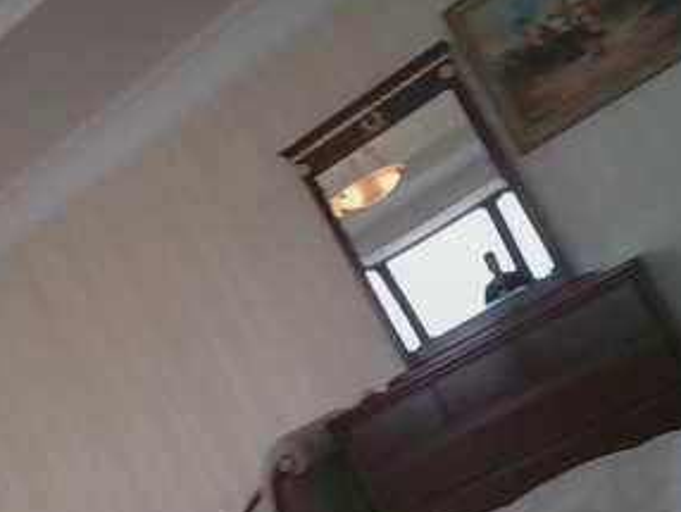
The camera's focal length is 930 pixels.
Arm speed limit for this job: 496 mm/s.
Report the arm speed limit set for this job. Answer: 496 mm/s
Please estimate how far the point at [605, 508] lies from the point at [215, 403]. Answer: About 276 cm.
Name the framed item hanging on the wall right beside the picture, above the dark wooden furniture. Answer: a mirror
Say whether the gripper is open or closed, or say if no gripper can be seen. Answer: no gripper is visible
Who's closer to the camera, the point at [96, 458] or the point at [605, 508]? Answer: The point at [605, 508].
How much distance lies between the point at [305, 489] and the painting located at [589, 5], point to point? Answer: About 190 cm.
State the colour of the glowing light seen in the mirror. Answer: warm yellow-orange
